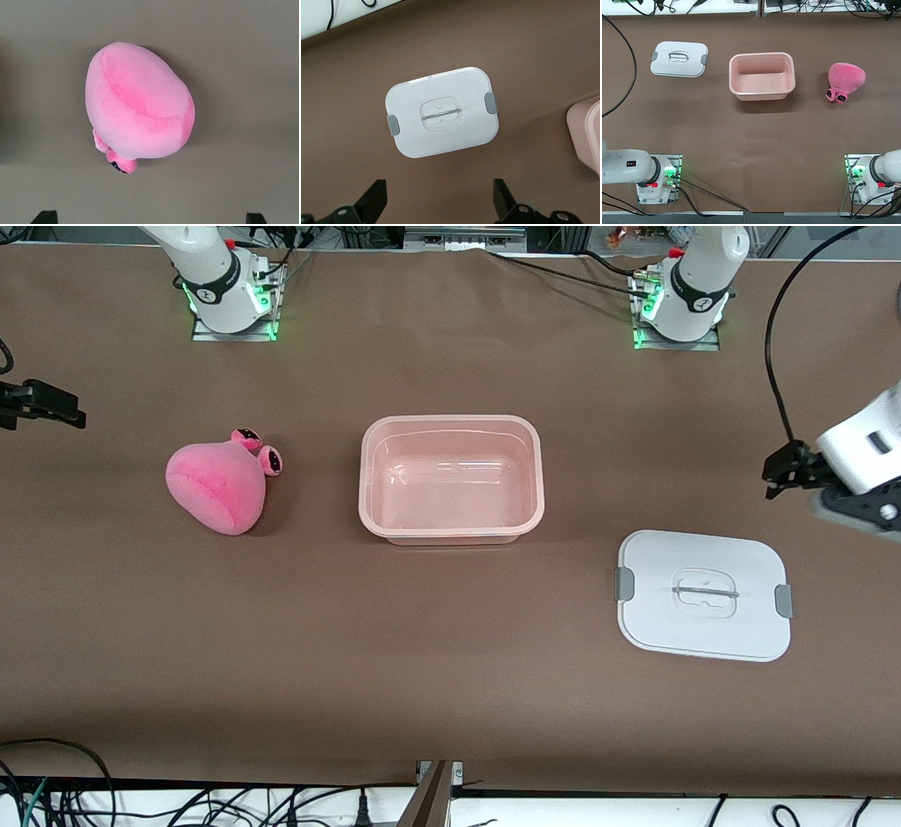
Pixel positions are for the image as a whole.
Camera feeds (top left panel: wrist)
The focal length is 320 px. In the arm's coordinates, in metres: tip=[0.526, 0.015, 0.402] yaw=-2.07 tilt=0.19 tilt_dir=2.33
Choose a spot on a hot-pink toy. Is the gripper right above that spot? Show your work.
Hot-pink toy: pixel (141, 103)
Where the gripper would land: (179, 81)
Gap right in the image: about -0.049 m
Gap up in the image: about -0.017 m
Image right, in the arm's axes = (cos(yaw), sin(yaw)) = (cos(-2.07), sin(-2.07)) = (-0.479, -0.878)
Image up, in the arm's axes = (-sin(yaw), cos(yaw)) = (0.878, -0.479)
Move = gap right * image right + gap up * image up = -0.049 * (-0.479, -0.878) + (-0.017) * (0.878, -0.479) = (0.009, 0.051) m
Goal = tip + move = (0.526, 0.015) + (0.009, 0.051) = (0.535, 0.066) m
Distance to move = sqrt(0.009^2 + 0.051^2) = 0.052 m
Lined up (within 0.02 m)? 0.052 >= 0.02, so no
